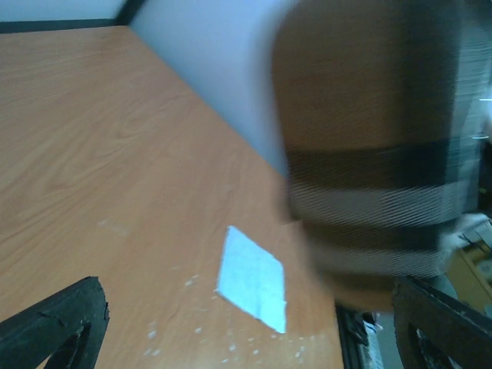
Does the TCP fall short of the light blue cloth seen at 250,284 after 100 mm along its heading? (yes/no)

Yes.

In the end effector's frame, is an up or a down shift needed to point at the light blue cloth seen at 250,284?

Down.

